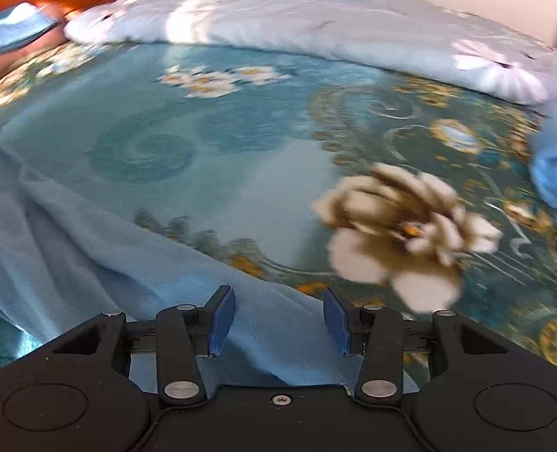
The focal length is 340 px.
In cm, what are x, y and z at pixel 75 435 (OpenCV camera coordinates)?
(-3.3, 3.5, 4.0)

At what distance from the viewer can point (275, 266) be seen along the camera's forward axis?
0.239 meters

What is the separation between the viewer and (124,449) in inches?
1.57

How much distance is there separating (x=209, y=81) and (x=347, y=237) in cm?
36.6

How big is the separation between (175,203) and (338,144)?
0.183 metres

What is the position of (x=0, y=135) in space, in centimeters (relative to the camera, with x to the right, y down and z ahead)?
(-45.7, -14.3, 39.7)

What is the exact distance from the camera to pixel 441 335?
75 millimetres

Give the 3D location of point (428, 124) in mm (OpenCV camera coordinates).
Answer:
(196, -131, 395)

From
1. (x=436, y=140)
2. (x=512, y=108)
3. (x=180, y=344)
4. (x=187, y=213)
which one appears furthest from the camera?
(x=512, y=108)

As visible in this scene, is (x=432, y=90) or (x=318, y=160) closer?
(x=318, y=160)

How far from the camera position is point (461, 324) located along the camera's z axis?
79 millimetres

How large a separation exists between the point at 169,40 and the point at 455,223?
27.11 inches

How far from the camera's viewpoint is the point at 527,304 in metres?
0.204

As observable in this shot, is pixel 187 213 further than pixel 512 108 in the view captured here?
No

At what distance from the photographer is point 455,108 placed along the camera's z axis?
1.425ft

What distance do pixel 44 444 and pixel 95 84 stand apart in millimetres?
636

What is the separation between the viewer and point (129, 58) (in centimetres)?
60.1

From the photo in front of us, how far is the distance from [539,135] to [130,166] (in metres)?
0.437

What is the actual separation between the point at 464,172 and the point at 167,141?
1.090 ft

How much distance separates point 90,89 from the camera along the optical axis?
494mm

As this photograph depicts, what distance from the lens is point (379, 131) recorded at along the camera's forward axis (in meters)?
0.377

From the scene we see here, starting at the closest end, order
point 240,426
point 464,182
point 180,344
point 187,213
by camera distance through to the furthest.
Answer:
point 240,426 < point 180,344 < point 187,213 < point 464,182

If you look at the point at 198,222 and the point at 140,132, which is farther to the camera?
the point at 140,132
